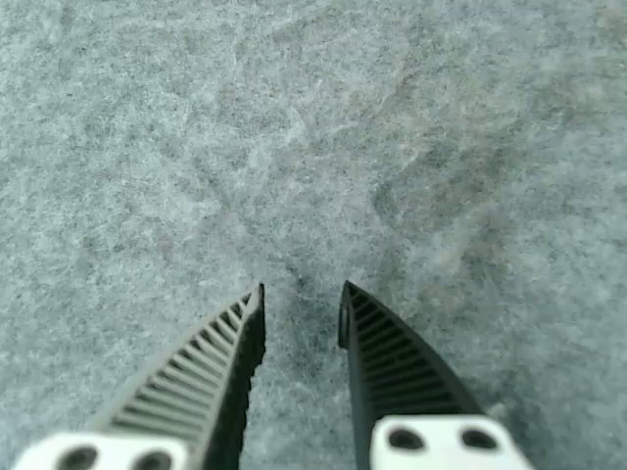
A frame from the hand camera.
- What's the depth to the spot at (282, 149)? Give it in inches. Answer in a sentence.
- The spot at (282, 149) sits 6 inches from the camera.
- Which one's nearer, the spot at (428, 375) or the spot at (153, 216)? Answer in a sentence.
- When the spot at (428, 375) and the spot at (153, 216) are compared by distance to the camera, the closer is the spot at (428, 375).
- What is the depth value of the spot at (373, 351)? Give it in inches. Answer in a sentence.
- Relative to the camera, the spot at (373, 351) sits at a depth of 4 inches.
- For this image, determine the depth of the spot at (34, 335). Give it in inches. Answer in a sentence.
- The picture puts the spot at (34, 335) at a depth of 6 inches.
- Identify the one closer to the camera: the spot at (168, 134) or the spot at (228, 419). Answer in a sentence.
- Weighing the spot at (168, 134) against the spot at (228, 419) for camera distance, the nearer is the spot at (228, 419).
